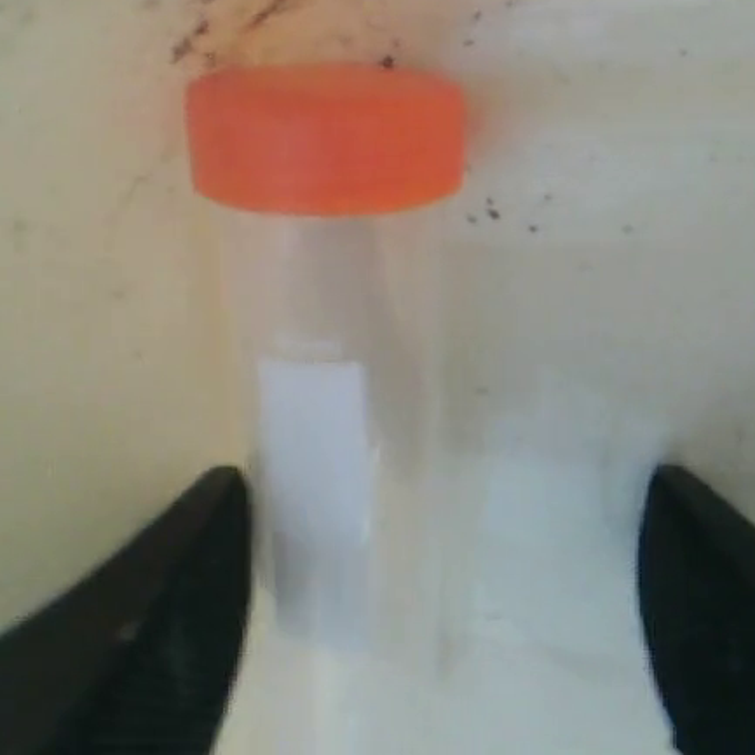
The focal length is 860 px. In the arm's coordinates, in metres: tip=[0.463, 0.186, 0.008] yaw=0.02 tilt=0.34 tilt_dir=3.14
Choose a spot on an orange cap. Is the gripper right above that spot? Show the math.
Orange cap: at (330, 140)
Spot straight below the gripper: (479, 488)
Gap right in the image ≈ -0.008 m
Gap up in the image ≈ 0.056 m
Image right, in the arm's axes = (cos(yaw), sin(yaw)) = (cos(0.02), sin(0.02)) = (1.000, 0.020)
Image up, in the arm's axes = (-sin(yaw), cos(yaw)) = (-0.020, 1.000)
Move = gap right · image right + gap up · image up = -0.008 · (1.000, 0.020) + 0.056 · (-0.020, 1.000) = (-0.009, 0.056) m
New position = tip + move = (0.463, 0.186) + (-0.009, 0.056) = (0.454, 0.242) m
Distance to move = √((-0.009)² + 0.056²) = 0.057 m
Lined up (within 0.02 m)? 0.057 ≥ 0.02, so no
